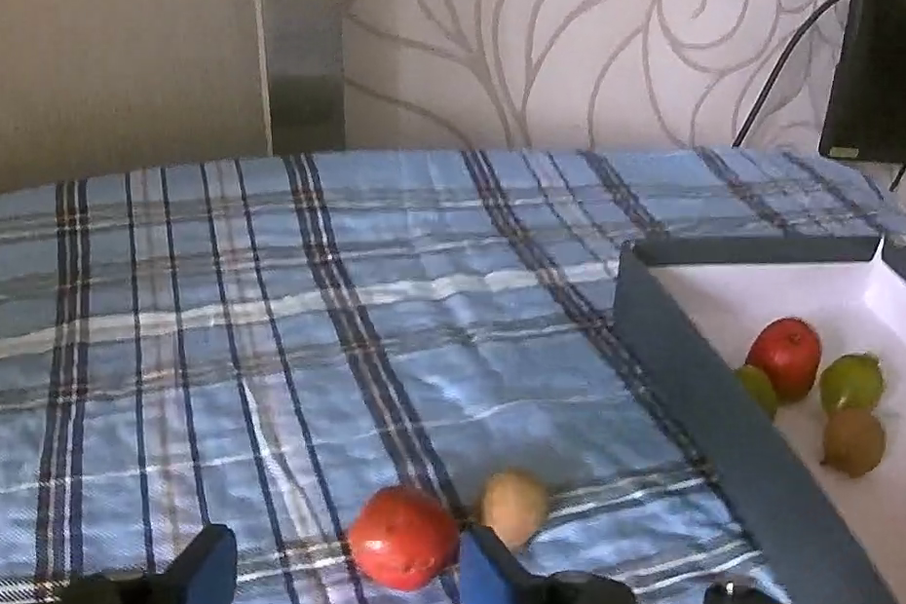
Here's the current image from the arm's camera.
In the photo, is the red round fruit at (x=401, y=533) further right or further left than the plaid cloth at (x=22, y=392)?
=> right
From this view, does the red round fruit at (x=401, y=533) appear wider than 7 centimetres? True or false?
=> false
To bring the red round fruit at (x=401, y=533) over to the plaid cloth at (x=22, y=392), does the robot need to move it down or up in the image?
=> up
